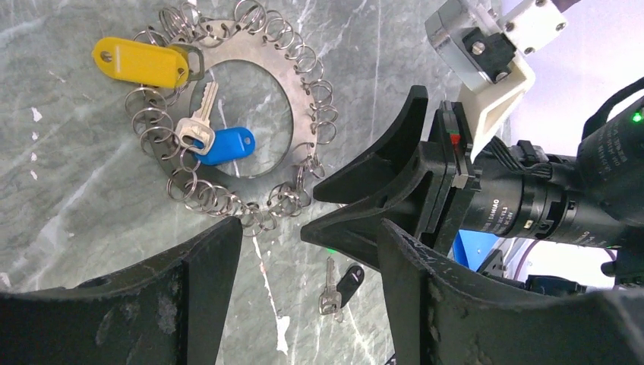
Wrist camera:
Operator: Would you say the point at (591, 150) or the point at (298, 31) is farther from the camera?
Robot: the point at (298, 31)
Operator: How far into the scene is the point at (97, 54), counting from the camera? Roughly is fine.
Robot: 18 cm
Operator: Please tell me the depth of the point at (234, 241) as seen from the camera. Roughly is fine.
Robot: 14 cm
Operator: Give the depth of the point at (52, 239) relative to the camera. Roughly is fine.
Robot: 17 cm
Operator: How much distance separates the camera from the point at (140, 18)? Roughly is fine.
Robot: 19 cm
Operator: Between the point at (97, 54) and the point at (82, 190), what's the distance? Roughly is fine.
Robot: 7 cm
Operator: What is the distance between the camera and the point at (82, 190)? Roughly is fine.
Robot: 18 cm
